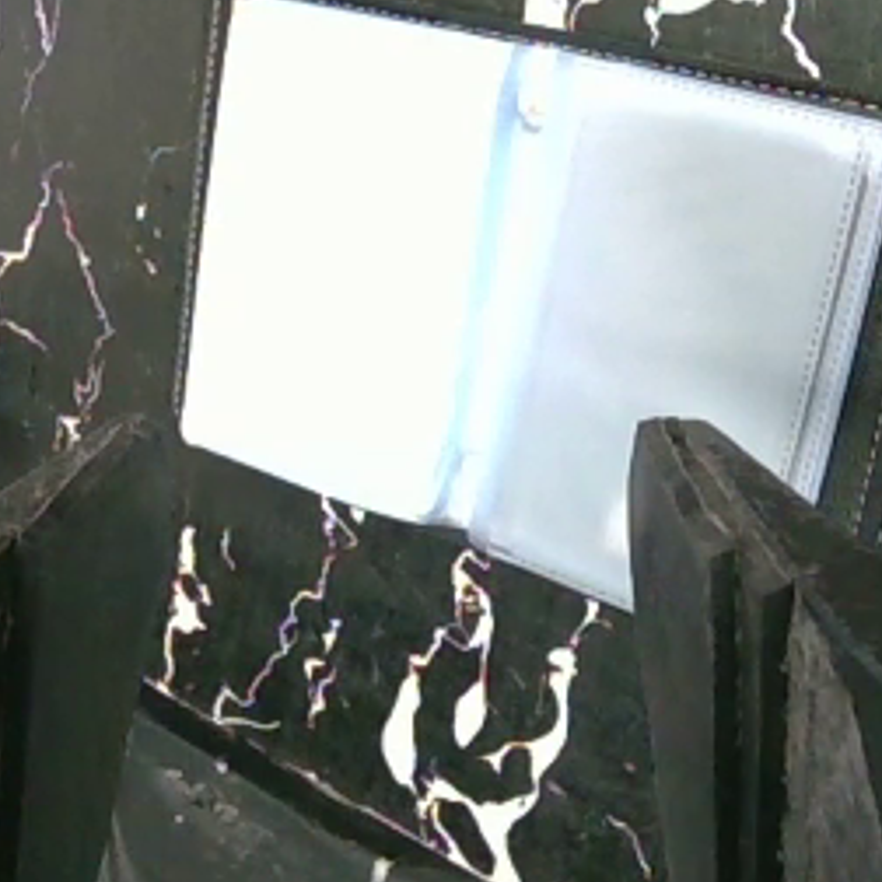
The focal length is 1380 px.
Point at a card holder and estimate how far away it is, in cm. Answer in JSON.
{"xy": [495, 246], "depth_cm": 26.2}
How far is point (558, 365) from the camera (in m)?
0.26
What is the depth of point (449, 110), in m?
0.26
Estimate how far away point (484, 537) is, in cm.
27.1
